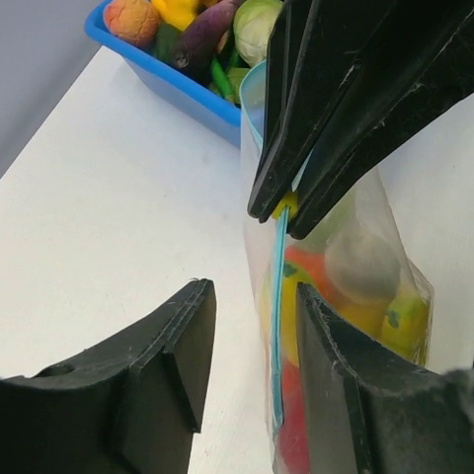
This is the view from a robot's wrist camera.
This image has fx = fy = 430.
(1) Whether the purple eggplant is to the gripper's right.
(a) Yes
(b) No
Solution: (b)
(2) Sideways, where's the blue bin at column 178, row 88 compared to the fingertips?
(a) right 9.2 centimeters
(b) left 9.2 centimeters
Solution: (b)
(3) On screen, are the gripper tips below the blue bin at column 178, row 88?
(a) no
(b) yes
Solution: (b)
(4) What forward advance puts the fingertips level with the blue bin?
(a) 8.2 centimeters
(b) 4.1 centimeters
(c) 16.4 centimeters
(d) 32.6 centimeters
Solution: (d)
